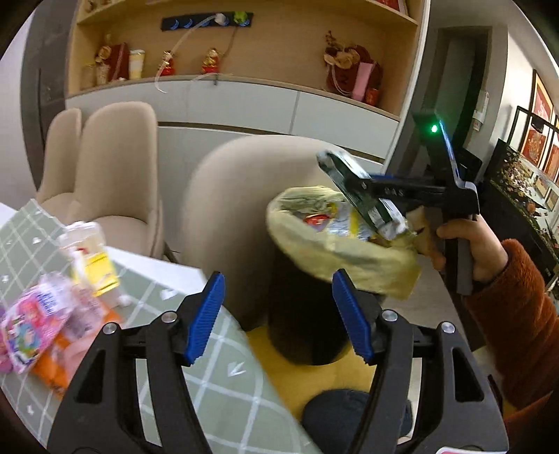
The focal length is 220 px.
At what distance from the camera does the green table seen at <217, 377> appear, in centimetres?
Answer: Approx. 14.7 centimeters
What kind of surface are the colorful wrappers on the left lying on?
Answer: They are lying on a table with a grey-green patterned covering.
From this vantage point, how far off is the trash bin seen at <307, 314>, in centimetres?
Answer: Approx. 28.8 centimeters
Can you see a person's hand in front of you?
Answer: Yes, a person's hand is visible on the right side of the view.
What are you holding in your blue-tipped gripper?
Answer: Nothing, my blue-tipped fingers are open and empty.
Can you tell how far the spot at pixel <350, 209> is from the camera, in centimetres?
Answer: Approx. 30.3 centimeters
